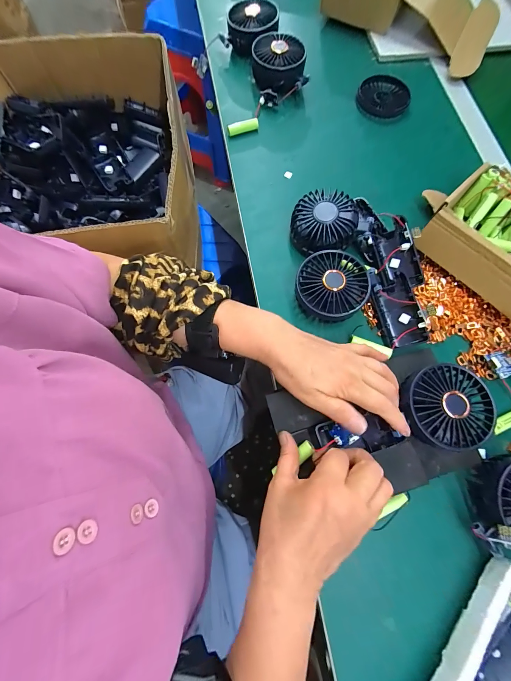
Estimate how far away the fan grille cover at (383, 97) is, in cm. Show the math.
Opposite edges: (355, 97), (410, 97)
Physical size ≈ 9.3 cm
Size in pixels = 410 - 355 = 55 px
Focal length ≈ 280 px
Depth = focal length × physical size / size in pixels = 280 × 9.3 / 55 = 47.3 cm
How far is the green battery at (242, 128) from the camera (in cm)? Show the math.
Opposite edges: (227, 131), (258, 123)
Physical size ≈ 5.2 cm
Size in pixels = √((258 - 227)² + (131 - 123)²) = 32 px
Depth = focal length × physical size / size in pixels = 280 × 5.2 / 32 = 45.5 cm
